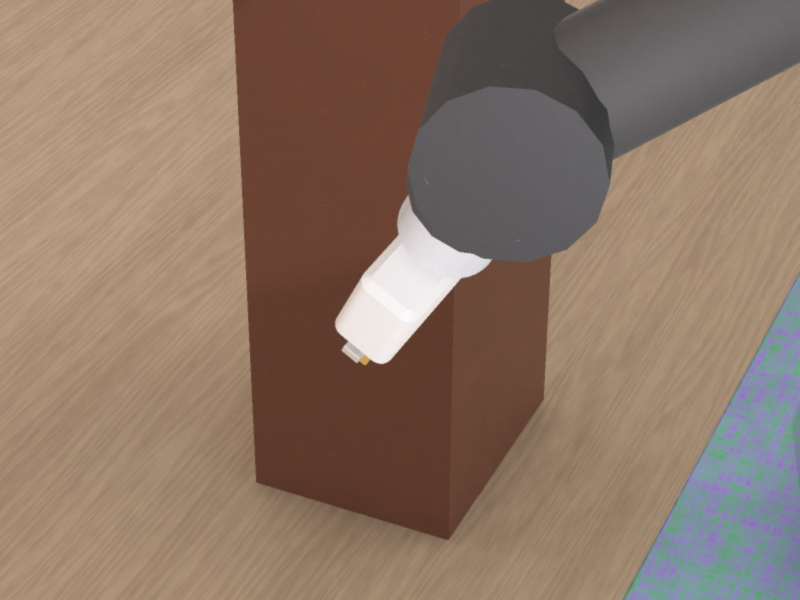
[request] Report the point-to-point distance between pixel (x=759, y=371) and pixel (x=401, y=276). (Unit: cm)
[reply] 40.8
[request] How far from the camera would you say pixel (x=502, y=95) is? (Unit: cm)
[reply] 87.8
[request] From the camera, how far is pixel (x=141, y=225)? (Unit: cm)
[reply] 289.8
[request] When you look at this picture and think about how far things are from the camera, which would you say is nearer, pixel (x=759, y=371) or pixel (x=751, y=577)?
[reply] pixel (x=751, y=577)
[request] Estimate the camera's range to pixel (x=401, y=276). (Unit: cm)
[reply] 102.3
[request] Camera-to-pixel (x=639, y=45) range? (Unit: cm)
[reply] 91.3
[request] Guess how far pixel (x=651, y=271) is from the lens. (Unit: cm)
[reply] 279.6
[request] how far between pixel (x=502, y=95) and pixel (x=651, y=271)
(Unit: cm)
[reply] 194.4
